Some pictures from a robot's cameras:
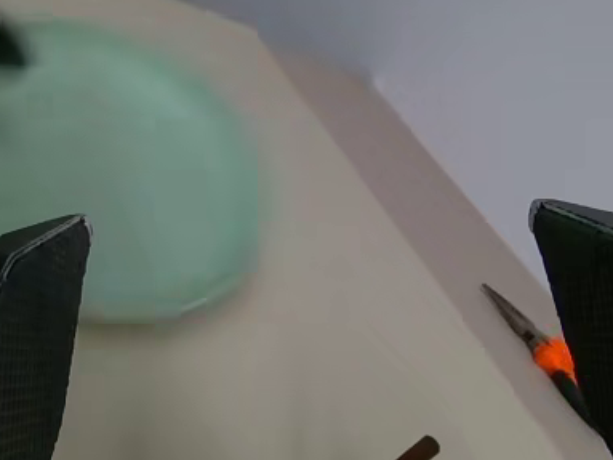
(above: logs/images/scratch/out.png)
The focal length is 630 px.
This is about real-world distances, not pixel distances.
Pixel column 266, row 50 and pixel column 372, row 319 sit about 0.42m from each other.
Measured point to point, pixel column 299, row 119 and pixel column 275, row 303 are 0.29m apart.
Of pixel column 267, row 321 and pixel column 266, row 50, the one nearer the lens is pixel column 267, row 321.
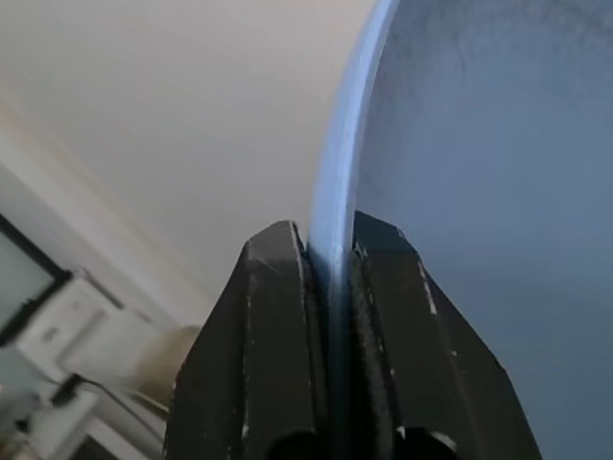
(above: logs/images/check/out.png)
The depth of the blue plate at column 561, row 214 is 0.16m.
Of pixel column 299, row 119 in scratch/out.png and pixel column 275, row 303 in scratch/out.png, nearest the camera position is pixel column 275, row 303 in scratch/out.png.
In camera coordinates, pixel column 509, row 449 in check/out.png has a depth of 0.06m.
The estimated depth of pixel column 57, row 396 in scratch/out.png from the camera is 0.08m.
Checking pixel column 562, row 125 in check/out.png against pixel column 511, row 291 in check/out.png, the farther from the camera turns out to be pixel column 562, row 125 in check/out.png.
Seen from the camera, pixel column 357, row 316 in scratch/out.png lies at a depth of 0.43m.
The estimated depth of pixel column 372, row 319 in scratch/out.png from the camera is 0.44m.
